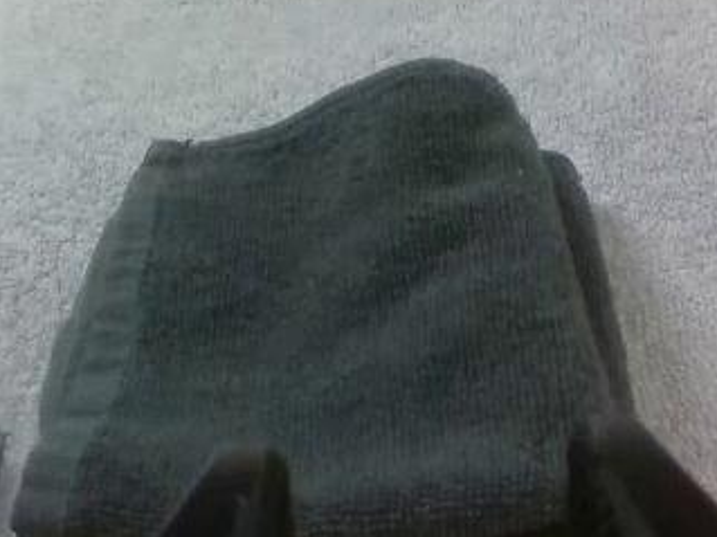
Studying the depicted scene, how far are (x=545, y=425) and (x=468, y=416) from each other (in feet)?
0.054

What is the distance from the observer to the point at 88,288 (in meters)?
0.360

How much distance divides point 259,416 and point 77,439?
44 mm

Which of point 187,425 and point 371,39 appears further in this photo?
point 371,39

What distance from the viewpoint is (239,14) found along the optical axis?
50.8cm

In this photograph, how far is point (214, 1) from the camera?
51.7 cm

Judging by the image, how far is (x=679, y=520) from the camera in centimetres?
9.4

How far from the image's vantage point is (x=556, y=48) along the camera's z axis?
0.458 meters

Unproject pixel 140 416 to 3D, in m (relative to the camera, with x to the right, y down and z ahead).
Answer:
(-0.050, 0.034, 0.319)

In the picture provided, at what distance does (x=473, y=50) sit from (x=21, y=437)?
197 mm

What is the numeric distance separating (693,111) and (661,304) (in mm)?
78

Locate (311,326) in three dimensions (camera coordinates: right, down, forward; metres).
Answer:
(-0.011, 0.014, 0.326)

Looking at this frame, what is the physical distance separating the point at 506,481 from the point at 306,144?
0.397 ft

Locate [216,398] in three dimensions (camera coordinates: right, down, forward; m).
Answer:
(-0.033, 0.030, 0.317)

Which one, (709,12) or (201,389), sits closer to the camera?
(201,389)

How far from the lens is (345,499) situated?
0.953ft

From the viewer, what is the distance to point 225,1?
1.690ft

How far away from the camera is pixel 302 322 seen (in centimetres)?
32.7

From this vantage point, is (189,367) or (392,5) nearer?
(189,367)

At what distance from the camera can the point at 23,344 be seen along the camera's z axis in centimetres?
41.4

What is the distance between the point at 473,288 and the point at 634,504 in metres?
0.226
